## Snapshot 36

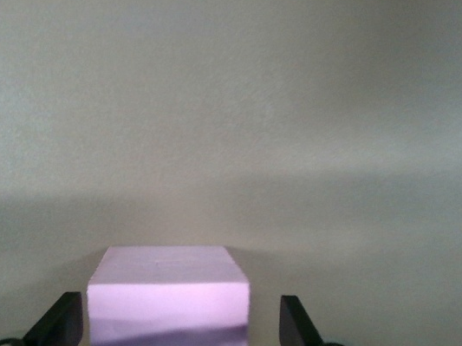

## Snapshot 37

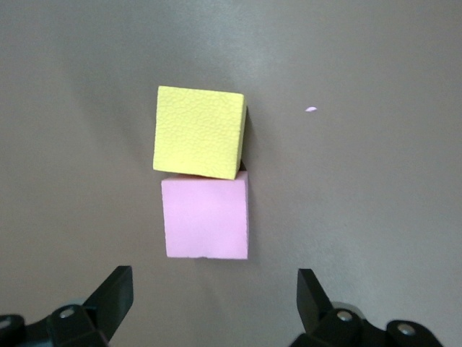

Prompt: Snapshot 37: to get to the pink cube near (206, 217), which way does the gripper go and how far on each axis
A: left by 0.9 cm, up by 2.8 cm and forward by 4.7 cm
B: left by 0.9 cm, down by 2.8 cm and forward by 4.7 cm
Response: A

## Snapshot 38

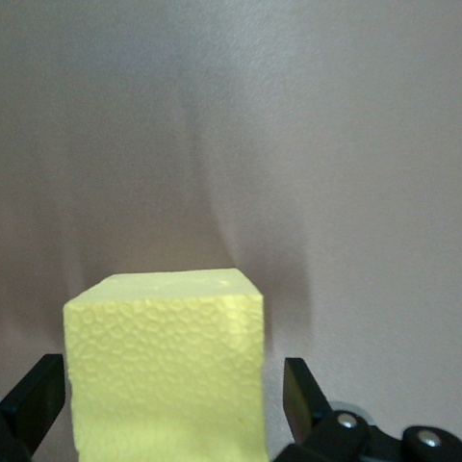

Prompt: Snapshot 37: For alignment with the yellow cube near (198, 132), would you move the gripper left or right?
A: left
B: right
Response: A

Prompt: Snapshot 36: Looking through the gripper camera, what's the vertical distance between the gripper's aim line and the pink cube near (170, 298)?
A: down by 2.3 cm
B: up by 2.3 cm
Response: B

